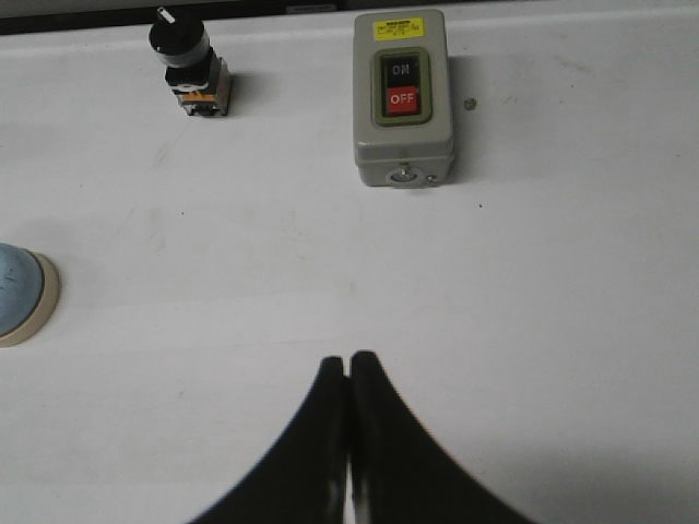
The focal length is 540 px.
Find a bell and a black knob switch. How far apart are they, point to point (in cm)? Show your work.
Bell: pixel (25, 295), depth ≈ 32.0 cm
Black knob switch: pixel (191, 64), depth ≈ 33.7 cm
Gap in the image plane ≈ 16.9 cm
Depth gap = 33.7 − 32.0 = 1.7 cm
Distance = √(gap in the image plane² + depth gap²) = √(16.9² + 1.7²) = 17.0 cm
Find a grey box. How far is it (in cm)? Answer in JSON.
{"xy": [401, 97], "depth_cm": 31.1}
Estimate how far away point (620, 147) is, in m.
0.343
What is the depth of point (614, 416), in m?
0.283
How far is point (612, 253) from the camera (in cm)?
31.7
